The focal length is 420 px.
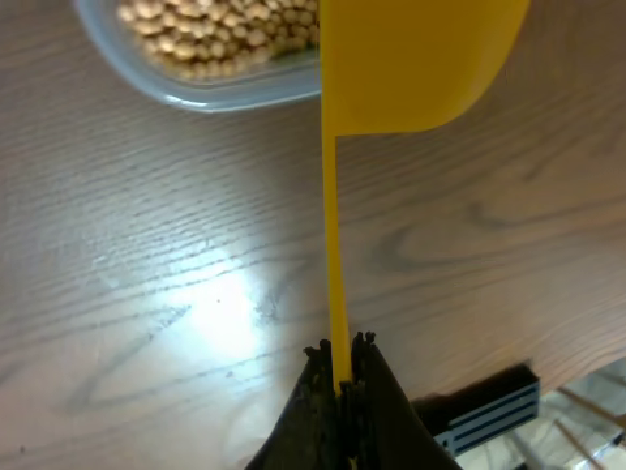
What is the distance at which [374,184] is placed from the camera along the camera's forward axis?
284 millimetres

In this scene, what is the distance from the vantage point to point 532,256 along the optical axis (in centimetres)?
35.2

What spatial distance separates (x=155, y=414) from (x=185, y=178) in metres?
0.183

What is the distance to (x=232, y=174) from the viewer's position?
0.842 feet

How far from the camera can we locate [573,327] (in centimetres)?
40.9

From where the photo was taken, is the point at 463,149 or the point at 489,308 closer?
the point at 463,149

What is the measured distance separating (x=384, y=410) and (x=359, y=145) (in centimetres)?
22.1

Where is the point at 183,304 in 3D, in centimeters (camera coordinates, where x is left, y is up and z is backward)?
(8.6, -4.6, -28.5)

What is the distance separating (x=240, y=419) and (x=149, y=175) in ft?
0.687

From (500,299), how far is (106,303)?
0.309 metres

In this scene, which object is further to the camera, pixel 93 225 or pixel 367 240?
pixel 367 240

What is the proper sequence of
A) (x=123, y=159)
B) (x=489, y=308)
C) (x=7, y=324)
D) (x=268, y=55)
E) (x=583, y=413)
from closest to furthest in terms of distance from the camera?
(x=268, y=55)
(x=123, y=159)
(x=7, y=324)
(x=489, y=308)
(x=583, y=413)

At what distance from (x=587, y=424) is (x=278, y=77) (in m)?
2.371

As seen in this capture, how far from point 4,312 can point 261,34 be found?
219 millimetres

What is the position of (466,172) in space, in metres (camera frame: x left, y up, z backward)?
(-0.110, 0.045, -0.299)

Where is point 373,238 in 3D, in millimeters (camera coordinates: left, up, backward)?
(-44, -2, -302)

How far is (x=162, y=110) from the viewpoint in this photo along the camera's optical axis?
232mm

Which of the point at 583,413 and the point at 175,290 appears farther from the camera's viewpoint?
the point at 583,413

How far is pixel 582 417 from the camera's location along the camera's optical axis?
74.19 inches

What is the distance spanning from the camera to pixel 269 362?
32.5 cm

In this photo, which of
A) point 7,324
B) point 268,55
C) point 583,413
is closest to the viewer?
point 268,55

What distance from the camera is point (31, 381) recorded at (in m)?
0.280

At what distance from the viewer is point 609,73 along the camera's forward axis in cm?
29.5
